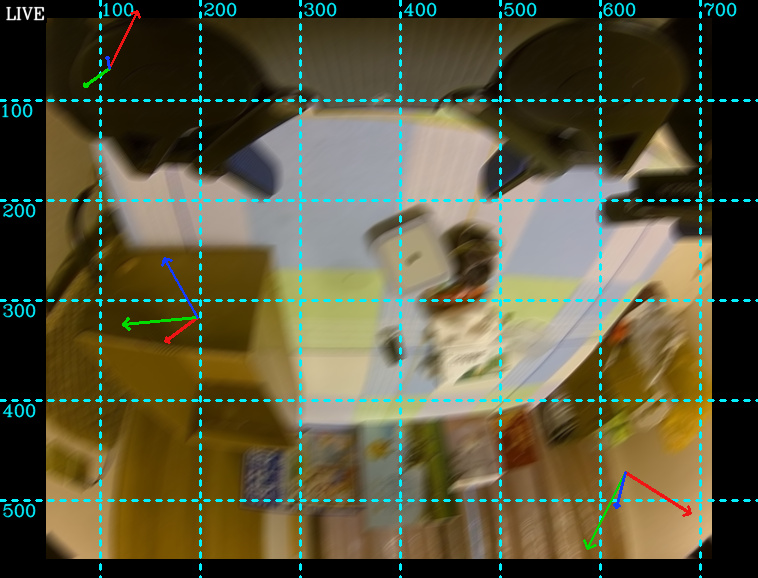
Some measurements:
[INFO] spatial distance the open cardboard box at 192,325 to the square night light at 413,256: 21.3cm
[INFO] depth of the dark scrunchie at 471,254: 30.1cm
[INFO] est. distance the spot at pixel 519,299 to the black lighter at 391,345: 20.1cm
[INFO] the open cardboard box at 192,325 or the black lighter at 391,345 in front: the open cardboard box
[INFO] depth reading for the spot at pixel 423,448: 66.1cm
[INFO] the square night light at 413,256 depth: 29.2cm
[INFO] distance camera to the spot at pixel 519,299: 42.0cm
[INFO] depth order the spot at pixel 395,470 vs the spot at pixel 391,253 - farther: the spot at pixel 395,470
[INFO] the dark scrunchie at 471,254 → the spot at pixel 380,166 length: 12.4cm
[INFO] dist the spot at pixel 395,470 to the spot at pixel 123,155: 75.3cm
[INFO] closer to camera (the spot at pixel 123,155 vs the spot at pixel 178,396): the spot at pixel 123,155
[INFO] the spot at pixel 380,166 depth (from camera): 26.6cm
